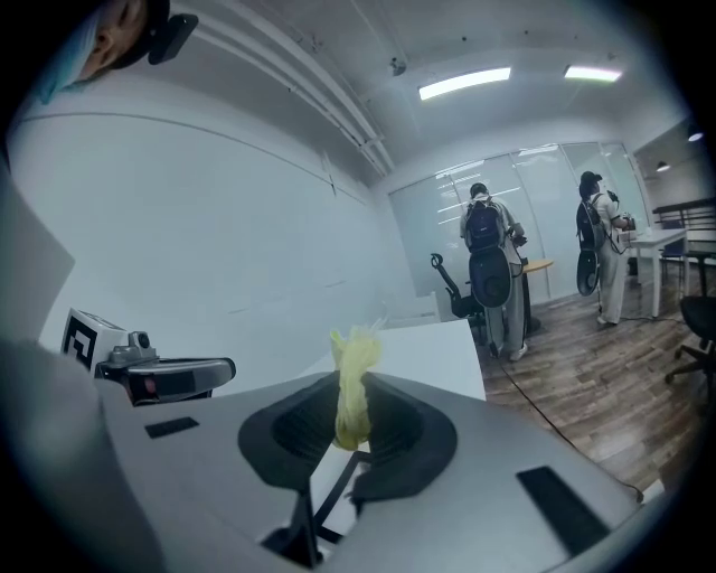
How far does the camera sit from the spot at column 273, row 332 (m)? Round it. Approximately 0.8m.
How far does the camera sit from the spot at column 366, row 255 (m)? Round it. Roughly 1.9m.
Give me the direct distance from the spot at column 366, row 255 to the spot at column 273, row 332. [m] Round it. My estimate is 1.3m.
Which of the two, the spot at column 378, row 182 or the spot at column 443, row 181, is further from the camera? Probably the spot at column 378, row 182.
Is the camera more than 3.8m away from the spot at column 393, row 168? No.
